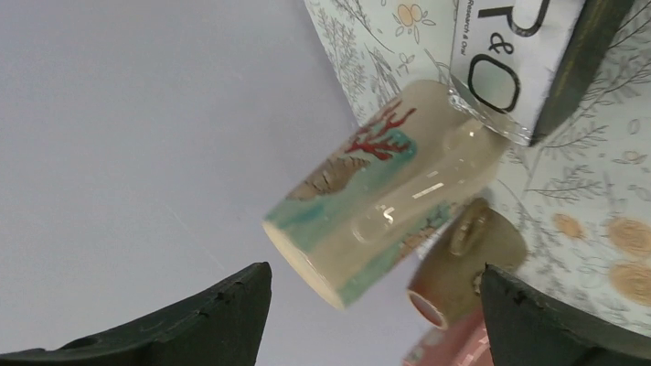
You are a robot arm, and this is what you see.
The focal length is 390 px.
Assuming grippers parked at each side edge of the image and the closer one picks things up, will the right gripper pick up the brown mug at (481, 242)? Yes.
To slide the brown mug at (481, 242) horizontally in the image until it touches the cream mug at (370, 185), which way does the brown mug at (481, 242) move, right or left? Left.
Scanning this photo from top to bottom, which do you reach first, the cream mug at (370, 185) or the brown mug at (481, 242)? The cream mug.
